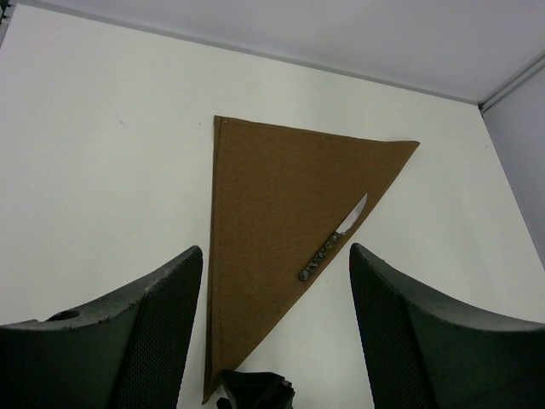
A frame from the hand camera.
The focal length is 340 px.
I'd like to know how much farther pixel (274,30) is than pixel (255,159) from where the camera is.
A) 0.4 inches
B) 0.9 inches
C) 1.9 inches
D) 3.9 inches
D
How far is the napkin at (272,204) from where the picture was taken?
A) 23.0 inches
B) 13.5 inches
A
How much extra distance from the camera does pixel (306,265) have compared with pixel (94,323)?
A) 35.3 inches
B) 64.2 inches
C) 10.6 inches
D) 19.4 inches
D
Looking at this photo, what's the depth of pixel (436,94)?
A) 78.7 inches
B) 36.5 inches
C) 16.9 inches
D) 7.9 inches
B
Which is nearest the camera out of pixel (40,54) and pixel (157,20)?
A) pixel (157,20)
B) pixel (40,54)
B
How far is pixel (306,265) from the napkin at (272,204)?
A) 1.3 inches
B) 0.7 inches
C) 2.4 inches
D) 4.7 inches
D
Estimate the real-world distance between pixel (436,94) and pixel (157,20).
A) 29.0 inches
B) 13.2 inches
A
